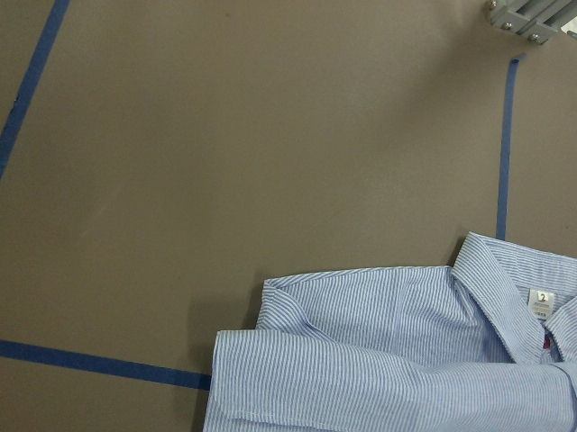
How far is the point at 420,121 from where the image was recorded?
14.74 inches

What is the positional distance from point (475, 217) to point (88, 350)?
32.2 cm

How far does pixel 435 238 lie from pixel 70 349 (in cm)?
28.6

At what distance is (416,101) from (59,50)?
29.2cm

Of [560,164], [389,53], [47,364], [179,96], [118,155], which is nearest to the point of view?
[47,364]

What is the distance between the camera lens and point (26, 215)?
0.910 ft

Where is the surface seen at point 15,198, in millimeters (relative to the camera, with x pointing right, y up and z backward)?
(-182, 13, -278)

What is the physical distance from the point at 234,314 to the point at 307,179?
119mm

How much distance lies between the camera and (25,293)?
0.879 feet

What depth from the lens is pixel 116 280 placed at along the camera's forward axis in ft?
0.929

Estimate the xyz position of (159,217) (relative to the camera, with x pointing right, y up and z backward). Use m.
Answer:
(-0.092, 0.001, -0.299)

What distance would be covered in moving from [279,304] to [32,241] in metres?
0.169

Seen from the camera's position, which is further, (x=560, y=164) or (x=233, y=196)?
(x=560, y=164)

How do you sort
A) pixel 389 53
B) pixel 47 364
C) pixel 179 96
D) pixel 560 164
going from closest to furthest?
pixel 47 364 < pixel 179 96 < pixel 389 53 < pixel 560 164

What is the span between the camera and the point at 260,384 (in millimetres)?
262

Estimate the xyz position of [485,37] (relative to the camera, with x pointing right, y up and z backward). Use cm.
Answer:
(19.5, 18.0, -41.5)

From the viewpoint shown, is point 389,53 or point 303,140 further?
point 389,53

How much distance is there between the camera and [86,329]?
10.73 inches

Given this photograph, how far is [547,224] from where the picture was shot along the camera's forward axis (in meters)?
0.389

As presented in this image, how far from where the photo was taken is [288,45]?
355 millimetres

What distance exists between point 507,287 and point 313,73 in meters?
0.242

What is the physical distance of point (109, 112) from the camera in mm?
305
